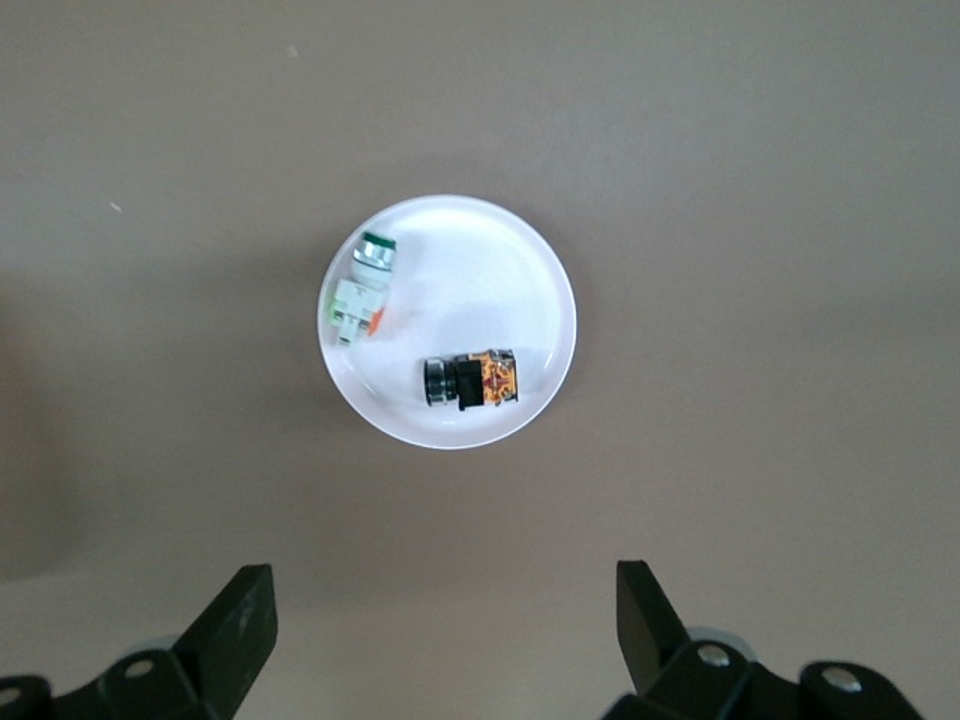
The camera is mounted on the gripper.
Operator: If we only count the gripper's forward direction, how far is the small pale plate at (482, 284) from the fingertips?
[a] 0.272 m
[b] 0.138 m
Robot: [a]
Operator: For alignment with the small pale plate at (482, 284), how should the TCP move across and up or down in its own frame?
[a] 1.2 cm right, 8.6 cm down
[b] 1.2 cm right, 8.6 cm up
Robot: [b]
